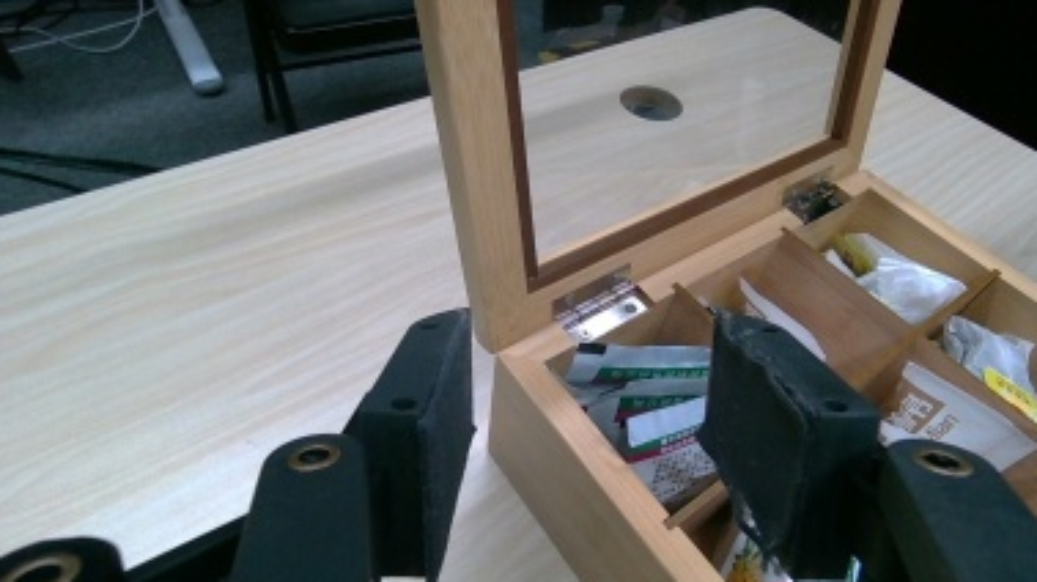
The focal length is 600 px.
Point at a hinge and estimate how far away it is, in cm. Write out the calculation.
Pixel: (593, 308)
Edges: (588, 283), (614, 328)
Size in pixels = sqrt((614 - 588)**2 + (328 - 283)**2) = 52 px
Physical size ~ 2.0 cm
Depth = focal length * physical size / size in pixels = 600 * 2.0 / 52 = 23.1 cm
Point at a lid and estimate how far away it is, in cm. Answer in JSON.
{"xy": [629, 149], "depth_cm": 22.4}
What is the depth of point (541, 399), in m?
0.199
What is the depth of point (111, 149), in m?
1.292
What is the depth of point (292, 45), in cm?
94.3
